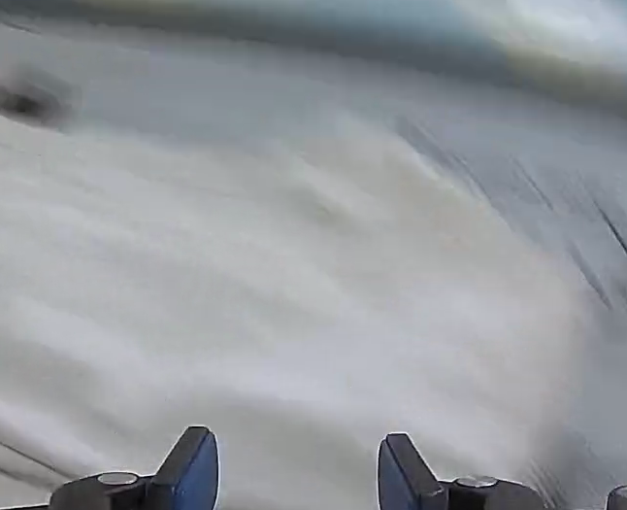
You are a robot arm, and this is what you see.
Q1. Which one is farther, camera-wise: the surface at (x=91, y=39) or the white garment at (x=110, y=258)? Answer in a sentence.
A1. In terms of distance to the camera, between the surface at (x=91, y=39) and the white garment at (x=110, y=258) the larger belongs to the surface at (x=91, y=39).

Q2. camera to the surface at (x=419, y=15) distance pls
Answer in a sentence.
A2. The estimated depth of the surface at (x=419, y=15) from the camera is 49.4 centimeters.

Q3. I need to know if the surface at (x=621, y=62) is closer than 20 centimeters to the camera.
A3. no

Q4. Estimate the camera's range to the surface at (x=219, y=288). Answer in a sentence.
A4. The camera sees the surface at (x=219, y=288) at a depth of 33.0 centimeters.

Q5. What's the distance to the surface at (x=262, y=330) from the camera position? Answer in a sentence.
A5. The range from the camera to the surface at (x=262, y=330) is 31.5 centimeters.

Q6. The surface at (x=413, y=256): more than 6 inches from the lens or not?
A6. yes

